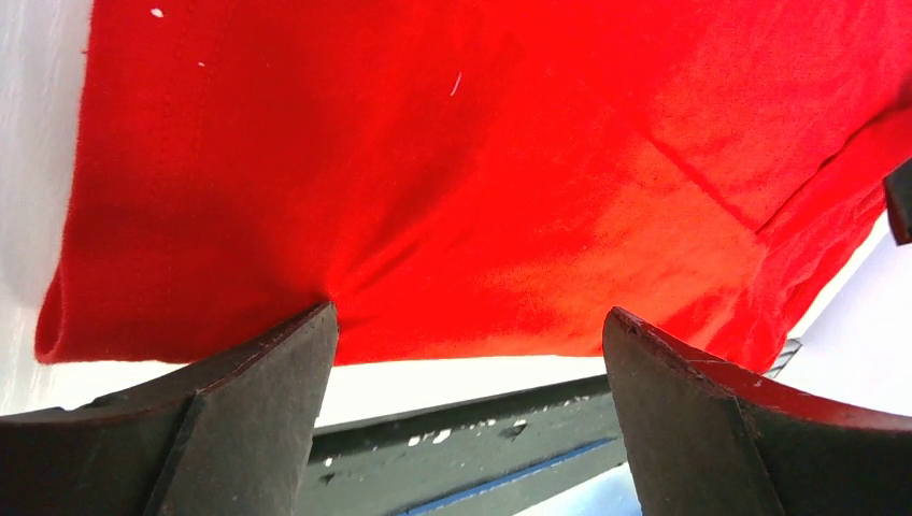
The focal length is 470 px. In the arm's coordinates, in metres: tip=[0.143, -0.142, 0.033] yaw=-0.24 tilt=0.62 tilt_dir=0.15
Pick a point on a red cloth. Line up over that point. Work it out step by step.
Red cloth: pixel (488, 167)
Where the gripper would land: (423, 275)
Error right in the picture ≈ 0.028 m
Error up in the picture ≈ 0.035 m
Picture right, in the arm's axes = (cos(yaw), sin(yaw)) = (cos(-0.24), sin(-0.24)) = (0.971, -0.238)
Picture up, in the arm's axes = (-sin(yaw), cos(yaw)) = (0.238, 0.971)
Move = error right · picture right + error up · picture up = 0.028 · (0.971, -0.238) + 0.035 · (0.238, 0.971) = (0.036, 0.027) m
Goal = tip + move = (0.143, -0.142) + (0.036, 0.027) = (0.179, -0.115) m
Length of the move = √(0.036² + 0.027²) = 0.045 m
Lined up to begin with (within 0.02 m)? 0.045 ≥ 0.02, so no
